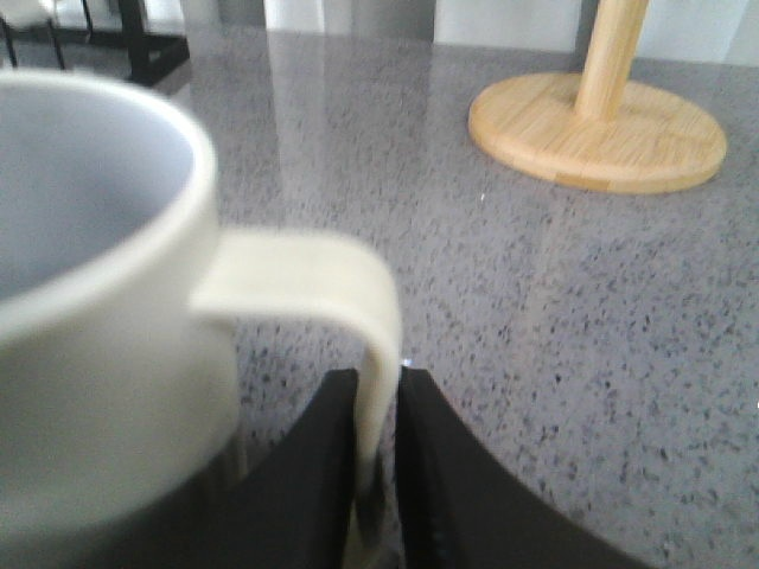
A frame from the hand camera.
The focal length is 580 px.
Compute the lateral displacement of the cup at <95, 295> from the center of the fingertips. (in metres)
0.033 m left
